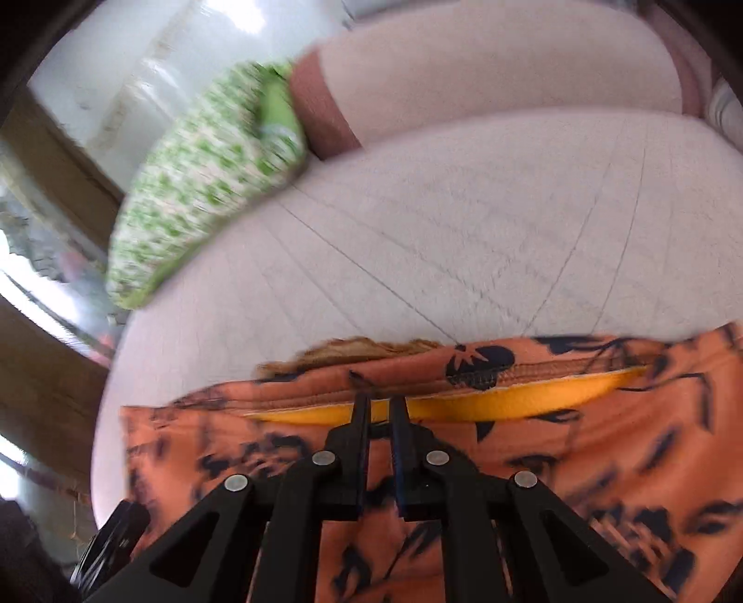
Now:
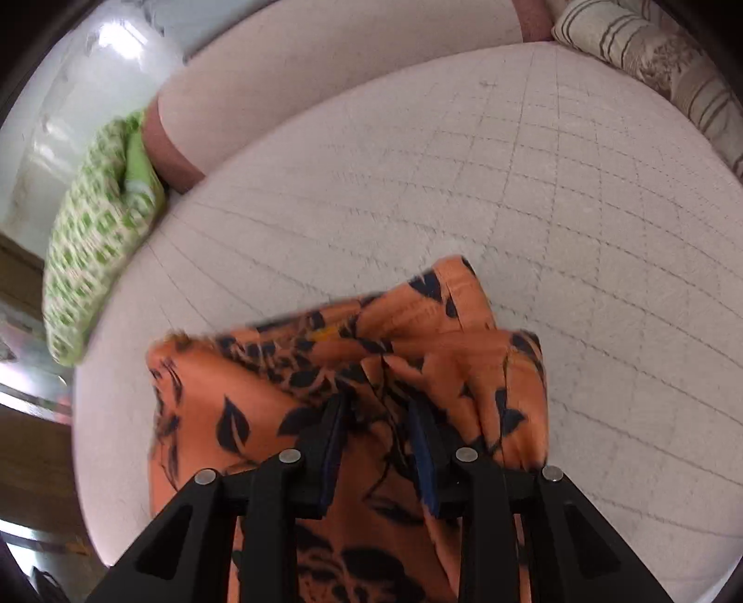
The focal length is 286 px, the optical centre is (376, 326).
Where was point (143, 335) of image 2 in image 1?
[269, 308]
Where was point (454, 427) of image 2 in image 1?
on the gripper
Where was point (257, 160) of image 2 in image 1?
[458, 145]
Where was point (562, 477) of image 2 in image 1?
on the gripper
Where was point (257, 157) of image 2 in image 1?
[455, 142]
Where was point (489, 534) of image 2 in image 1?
on the gripper
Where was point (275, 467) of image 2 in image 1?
on the gripper
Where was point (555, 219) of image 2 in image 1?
out of view
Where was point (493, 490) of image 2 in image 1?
on the gripper
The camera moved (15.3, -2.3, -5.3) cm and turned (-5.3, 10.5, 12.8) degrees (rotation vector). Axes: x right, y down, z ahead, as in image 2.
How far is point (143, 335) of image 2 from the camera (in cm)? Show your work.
Same point in image 1: (269, 308)
Lens distortion: too large to triangulate
Depth: about 27.1 cm
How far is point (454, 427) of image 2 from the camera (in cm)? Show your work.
Same point in image 1: it moves with the camera, so can't triangulate
Depth: about 9.8 cm
